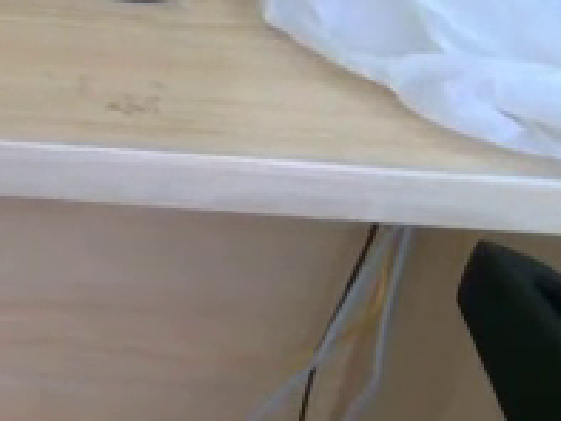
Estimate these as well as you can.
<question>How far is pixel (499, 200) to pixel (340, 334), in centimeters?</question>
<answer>~55.3 cm</answer>
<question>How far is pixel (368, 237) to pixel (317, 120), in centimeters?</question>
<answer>~51.4 cm</answer>
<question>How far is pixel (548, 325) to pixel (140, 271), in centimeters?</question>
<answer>~71.2 cm</answer>
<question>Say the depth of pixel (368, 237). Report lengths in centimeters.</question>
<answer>Pixel (368, 237) sits about 83.5 cm away.</answer>
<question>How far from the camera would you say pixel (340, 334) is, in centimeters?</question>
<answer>The camera is 86.7 cm from pixel (340, 334).</answer>
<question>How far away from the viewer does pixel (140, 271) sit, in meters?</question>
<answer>That's 0.816 m.</answer>
